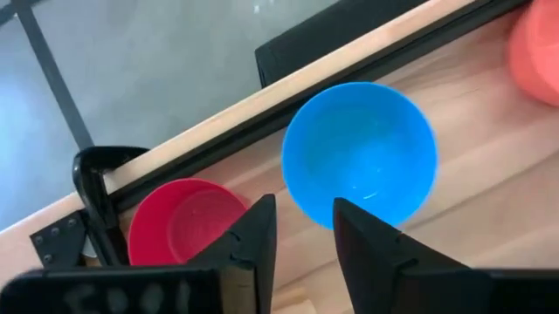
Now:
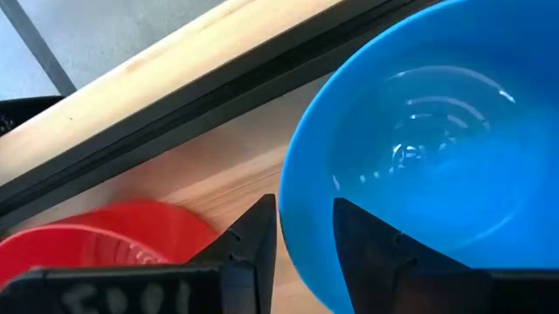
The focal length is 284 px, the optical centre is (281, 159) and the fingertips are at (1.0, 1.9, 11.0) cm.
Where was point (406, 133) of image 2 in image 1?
[338, 145]
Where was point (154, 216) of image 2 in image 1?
[218, 194]
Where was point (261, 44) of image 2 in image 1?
[266, 109]
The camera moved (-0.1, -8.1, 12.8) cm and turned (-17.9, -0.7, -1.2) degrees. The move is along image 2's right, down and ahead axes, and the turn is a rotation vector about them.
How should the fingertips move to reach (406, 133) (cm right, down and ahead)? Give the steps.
Match in image 1: (338, 145)
Lens distortion: small
With the camera's turn undone = (338, 145) rotated by (17.9, 0.7, 1.2) degrees = (347, 53)
Shift in y = 53 − 133 = -80 px
Pixels from centre = 53 − 159 = -106 px
Depth = (focal length × move down − pixels from centre × move ahead) ÷ shift = (284 × (-8.1) − (-106) × 12.8) ÷ (-80) = (-2300.4 − (-1356.8)) ÷ (-80) = -943.6 ÷ (-80) = 11.8 cm
Right of the camera = (x − centre x) × depth ÷ focal length = (406 − 281) × 11.8 ÷ 284 = 5.2 cm
Down from the camera = (y − centre y) × depth ÷ focal length = (133 − 159) × 11.8 ÷ 284 = -1.1 cm
From the fingertips = (right, down, depth) − fingertips = (5.2, -1.1, 11.8) − (1.0, 1.9, 11.0) = (4.2, -3.0, 0.8) cm
If I closed now, would that point be between the fingertips? no
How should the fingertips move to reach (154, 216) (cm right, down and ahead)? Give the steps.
Match in image 1: (218, 194)
Lens distortion: small
With the camera's turn undone = (218, 194) rotated by (17.9, 0.7, 1.2) degrees = (221, 103)
Shift in y = 103 − 216 = -113 px
Pixels from centre = 103 − 159 = -56 px
Depth = (focal length × move down − pixels from centre × move ahead) ÷ shift = (284 × (-8.1) − (-56) × 12.8) ÷ (-113) = (-2300.4 − (-716.8)) ÷ (-113) = -1583.6 ÷ (-113) = 14.0 cm
Right of the camera = (x − centre x) × depth ÷ focal length = (154 − 281) × 14.0 ÷ 284 = -6.3 cm
Down from the camera = (y − centre y) × depth ÷ focal length = (216 − 159) × 14.0 ÷ 284 = 2.8 cm
From the fingertips = (right, down, depth) − fingertips = (-6.3, 2.8, 14.0) − (1.0, 1.9, 11.0) = (-7.3, 0.9, 3.0) cm
If I closed now, would that point be between the fingertips? no
